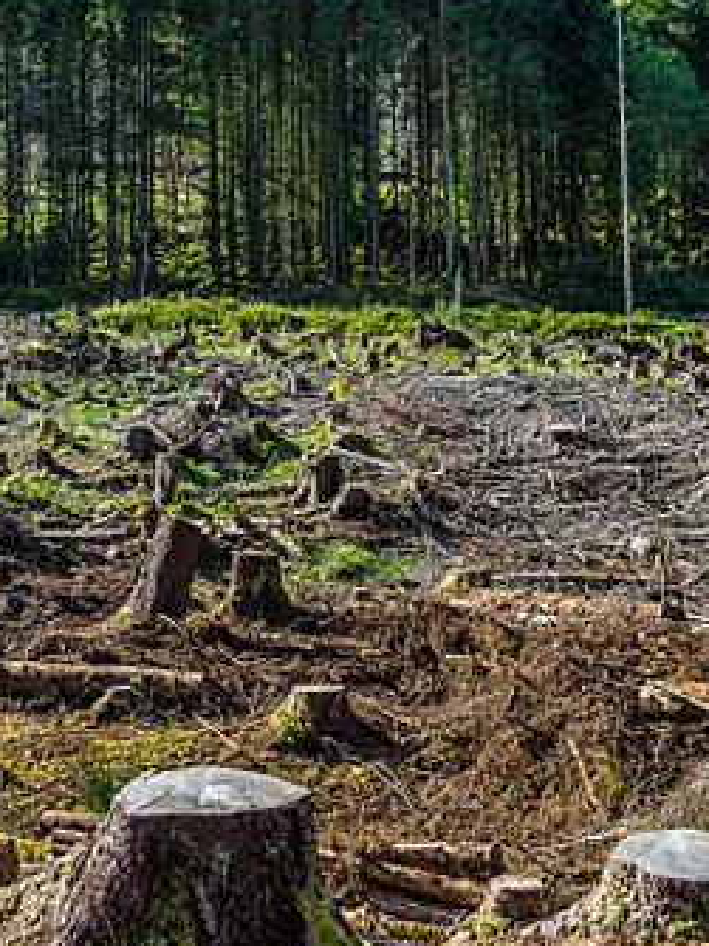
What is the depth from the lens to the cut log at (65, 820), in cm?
553.5
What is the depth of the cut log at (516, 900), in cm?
408.2
